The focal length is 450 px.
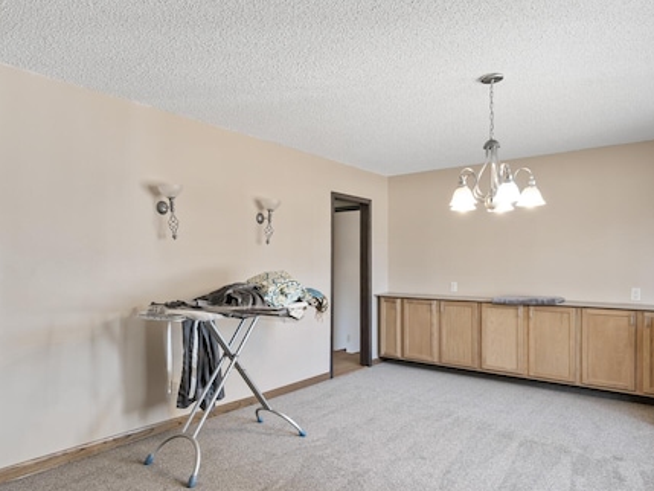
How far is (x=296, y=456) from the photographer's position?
9.28 ft

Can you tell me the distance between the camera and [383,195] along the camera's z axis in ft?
19.7

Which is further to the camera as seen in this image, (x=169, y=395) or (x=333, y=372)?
(x=333, y=372)

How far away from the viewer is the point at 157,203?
10.7 ft

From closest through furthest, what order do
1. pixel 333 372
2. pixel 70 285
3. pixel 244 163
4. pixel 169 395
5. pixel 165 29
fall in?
pixel 165 29
pixel 70 285
pixel 169 395
pixel 244 163
pixel 333 372

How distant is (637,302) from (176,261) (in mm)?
4309

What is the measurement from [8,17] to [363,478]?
3.01 meters

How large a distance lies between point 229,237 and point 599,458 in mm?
3089

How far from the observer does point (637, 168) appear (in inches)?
183

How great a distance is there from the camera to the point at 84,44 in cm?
232

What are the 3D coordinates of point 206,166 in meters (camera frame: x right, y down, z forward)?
(-1.01, -0.65, 3.67)

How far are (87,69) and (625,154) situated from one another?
478cm

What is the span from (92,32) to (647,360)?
4.89 m

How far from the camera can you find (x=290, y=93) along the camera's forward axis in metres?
3.11

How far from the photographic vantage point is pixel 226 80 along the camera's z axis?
2.84 metres

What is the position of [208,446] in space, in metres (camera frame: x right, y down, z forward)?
(-0.82, 1.37, 2.96)

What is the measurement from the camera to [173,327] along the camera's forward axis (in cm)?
315

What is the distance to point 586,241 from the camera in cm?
484

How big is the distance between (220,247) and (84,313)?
1.26 meters

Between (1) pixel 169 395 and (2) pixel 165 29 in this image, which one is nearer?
(2) pixel 165 29

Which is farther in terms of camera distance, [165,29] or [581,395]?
[581,395]

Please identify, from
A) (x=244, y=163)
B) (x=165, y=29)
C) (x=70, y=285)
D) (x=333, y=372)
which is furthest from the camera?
(x=333, y=372)

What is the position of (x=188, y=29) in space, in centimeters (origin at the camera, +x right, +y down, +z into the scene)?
(-69, -106, 222)
